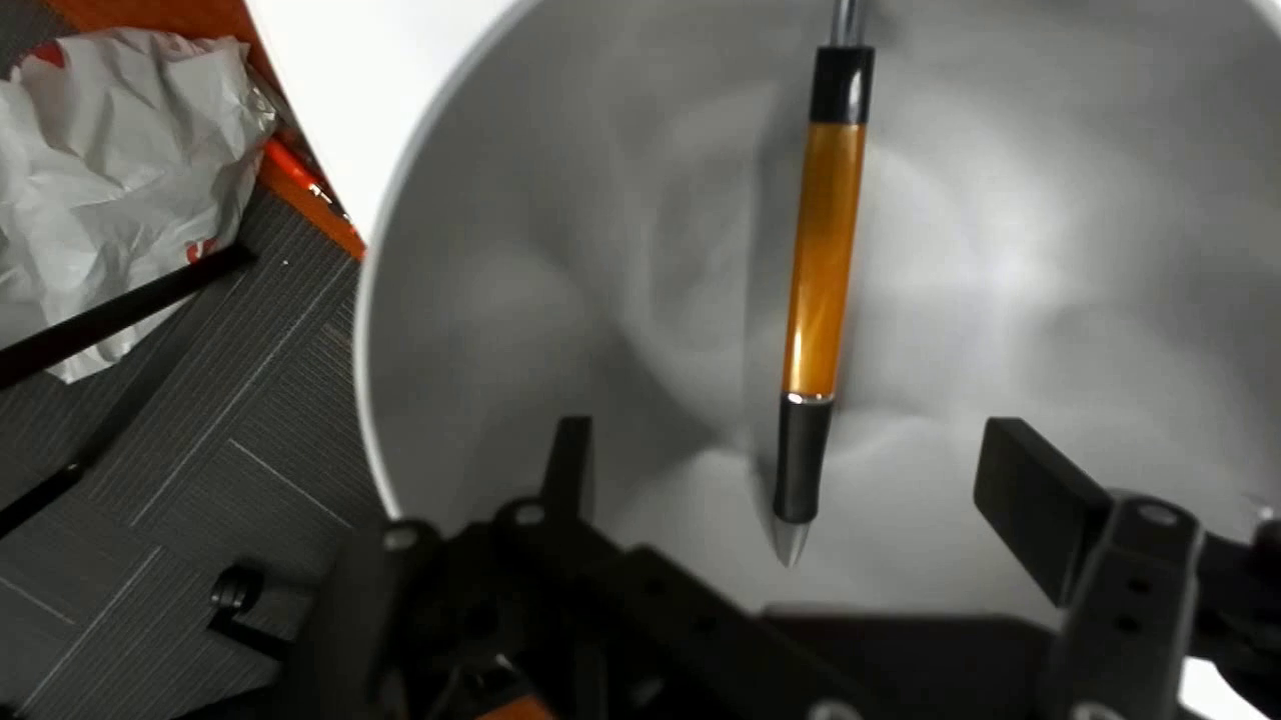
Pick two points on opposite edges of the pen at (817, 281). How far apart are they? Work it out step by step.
True span ≈ 1.2 cm
Opposite edges: (791, 279), (848, 285)
Apparent span = √((848 - 791)² + (285 - 279)²) = 57 px
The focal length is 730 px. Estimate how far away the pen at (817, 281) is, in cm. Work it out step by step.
Depth = focal length × true span / apparent span = 730 × 1.2 / 57 = 15.4 cm
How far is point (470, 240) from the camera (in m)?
0.128
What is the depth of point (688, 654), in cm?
8.0
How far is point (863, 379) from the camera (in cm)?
19.1
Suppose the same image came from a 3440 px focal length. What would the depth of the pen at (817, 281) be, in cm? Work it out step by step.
Depth = focal length × true span / apparent span = 3440 × 1.2 / 57 = 72.4 cm
